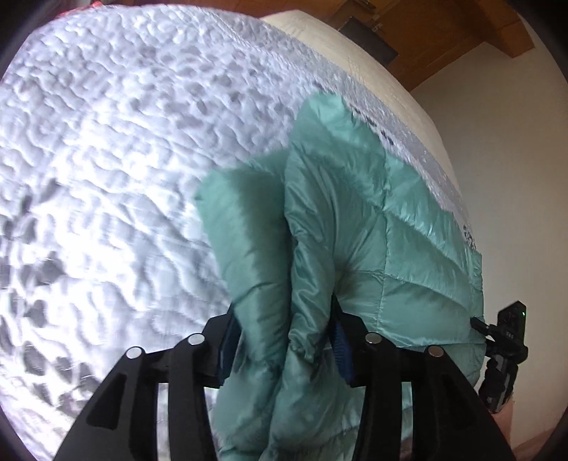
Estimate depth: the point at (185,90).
about 6.4 in
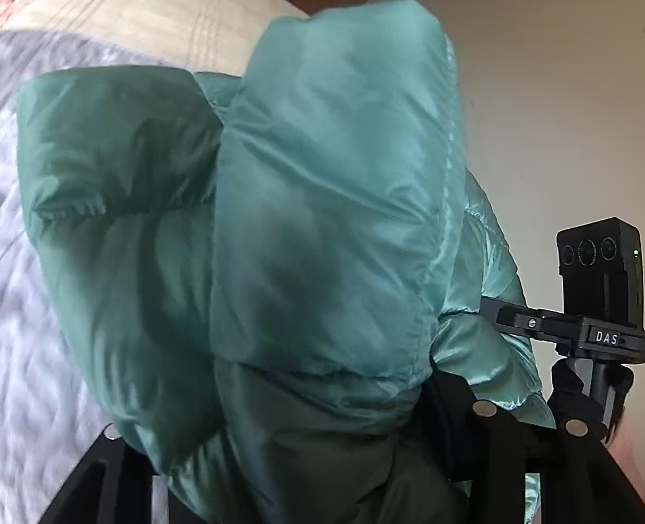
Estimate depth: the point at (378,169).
about 3.0 in
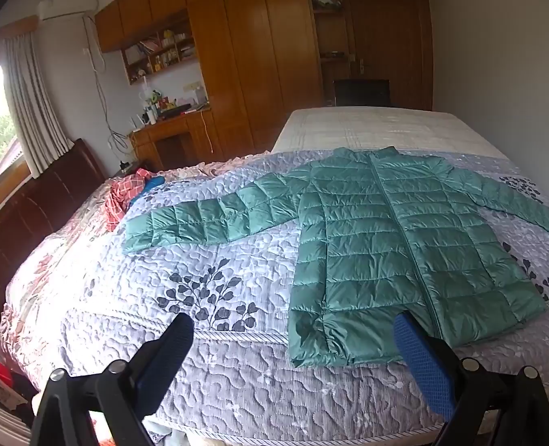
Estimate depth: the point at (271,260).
about 18.4 in
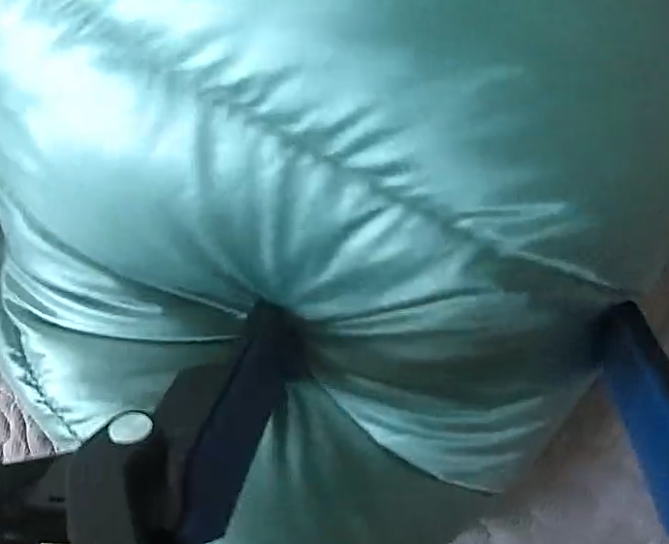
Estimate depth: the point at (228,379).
about 3.6 in
